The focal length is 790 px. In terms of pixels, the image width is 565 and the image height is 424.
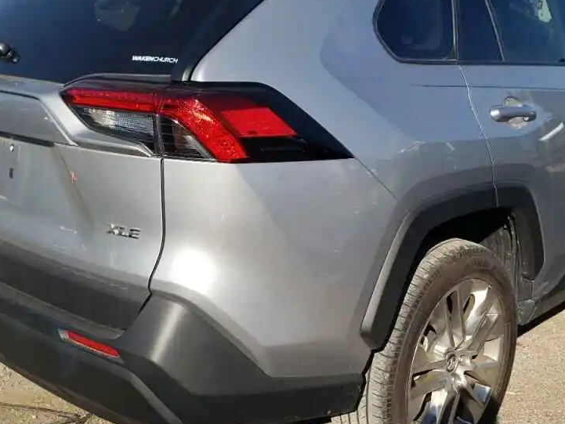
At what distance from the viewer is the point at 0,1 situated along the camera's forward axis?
8.87ft

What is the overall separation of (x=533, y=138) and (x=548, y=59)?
1.45ft

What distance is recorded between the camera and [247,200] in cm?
194

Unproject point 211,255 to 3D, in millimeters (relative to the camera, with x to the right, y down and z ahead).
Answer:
(-170, 107, 1937)

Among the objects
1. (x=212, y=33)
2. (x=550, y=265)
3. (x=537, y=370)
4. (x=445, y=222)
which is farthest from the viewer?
(x=537, y=370)

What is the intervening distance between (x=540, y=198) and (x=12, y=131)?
5.84ft

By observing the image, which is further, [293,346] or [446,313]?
[446,313]

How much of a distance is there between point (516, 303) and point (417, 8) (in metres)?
1.15

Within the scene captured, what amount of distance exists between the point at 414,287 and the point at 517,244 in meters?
0.68

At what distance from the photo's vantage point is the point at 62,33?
2318 millimetres

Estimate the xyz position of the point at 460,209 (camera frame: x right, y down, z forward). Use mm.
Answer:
(563, -7, 2462)

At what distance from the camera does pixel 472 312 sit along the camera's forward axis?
271cm

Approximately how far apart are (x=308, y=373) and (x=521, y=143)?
3.77 feet

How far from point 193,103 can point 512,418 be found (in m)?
1.98

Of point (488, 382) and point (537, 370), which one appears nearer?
point (488, 382)

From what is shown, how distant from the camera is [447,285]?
2.49 metres

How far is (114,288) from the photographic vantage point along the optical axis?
6.66ft

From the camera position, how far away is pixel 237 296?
1970 mm

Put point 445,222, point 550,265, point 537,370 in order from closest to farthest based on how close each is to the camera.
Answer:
point 445,222, point 550,265, point 537,370

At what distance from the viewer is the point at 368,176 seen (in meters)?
2.15

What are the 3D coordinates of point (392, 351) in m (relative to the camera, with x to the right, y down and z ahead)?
(0.33, 0.42, 2.35)

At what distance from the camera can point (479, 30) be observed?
2.72 m

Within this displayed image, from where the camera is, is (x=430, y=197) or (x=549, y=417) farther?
(x=549, y=417)
